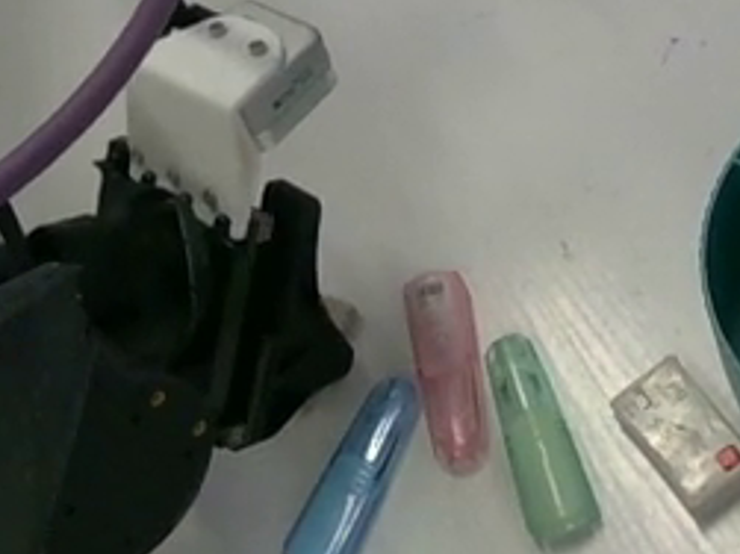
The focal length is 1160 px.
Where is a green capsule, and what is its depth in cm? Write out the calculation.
Pixel: (535, 440)
Edges: (502, 336), (571, 543)
Span in the image = √((571 - 502)² + (543 - 336)²) = 218 px
Actual span ≈ 8.6 cm
Distance = focal length · actual span / span in the image = 1160 · 8.6 / 218 = 45.8 cm
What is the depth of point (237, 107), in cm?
35.8
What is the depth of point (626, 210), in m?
0.499
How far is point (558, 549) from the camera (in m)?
0.430
